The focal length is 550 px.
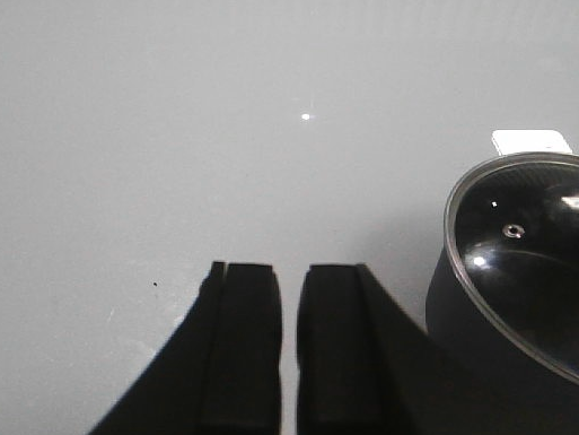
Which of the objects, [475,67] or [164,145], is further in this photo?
[475,67]

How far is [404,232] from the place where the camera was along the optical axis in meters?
0.435

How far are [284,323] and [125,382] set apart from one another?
0.332 ft

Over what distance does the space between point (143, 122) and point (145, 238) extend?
0.475ft

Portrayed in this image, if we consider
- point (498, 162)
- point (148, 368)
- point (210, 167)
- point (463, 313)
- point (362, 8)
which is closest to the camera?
point (148, 368)

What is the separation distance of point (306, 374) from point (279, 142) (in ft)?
1.393

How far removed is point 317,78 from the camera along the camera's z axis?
1.909 ft

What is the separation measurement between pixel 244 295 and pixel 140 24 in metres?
0.610

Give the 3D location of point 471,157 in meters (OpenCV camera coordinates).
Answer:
(0.166, -0.055, 0.504)

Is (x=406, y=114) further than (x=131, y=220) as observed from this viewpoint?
Yes

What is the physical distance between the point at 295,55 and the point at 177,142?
19.5 centimetres

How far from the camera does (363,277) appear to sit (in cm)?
11.2

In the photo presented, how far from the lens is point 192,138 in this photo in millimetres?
501

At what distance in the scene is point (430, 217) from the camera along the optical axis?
1.470 ft

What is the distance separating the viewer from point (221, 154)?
489mm

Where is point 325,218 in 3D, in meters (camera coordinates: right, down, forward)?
(0.029, 0.001, 0.442)

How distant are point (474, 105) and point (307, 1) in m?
0.275

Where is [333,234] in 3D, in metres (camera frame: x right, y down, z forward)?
(0.034, 0.013, 0.430)

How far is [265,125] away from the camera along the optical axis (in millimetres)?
521

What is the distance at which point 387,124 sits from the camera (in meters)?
0.533

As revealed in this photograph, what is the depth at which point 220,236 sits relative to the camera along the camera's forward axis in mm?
424

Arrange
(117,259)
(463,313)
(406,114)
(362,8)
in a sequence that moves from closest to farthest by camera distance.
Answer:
1. (463,313)
2. (117,259)
3. (406,114)
4. (362,8)

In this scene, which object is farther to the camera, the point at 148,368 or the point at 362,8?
the point at 362,8
